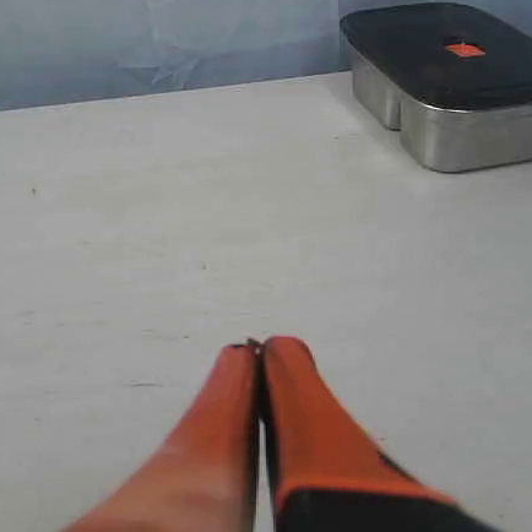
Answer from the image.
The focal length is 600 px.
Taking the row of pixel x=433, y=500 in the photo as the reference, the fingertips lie above it.
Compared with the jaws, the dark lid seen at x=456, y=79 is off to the right.
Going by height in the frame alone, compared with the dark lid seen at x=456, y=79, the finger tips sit lower.
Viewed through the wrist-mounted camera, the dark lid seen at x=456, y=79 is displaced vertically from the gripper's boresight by 0.012 meters up.
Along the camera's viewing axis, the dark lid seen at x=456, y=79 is 0.495 meters out.
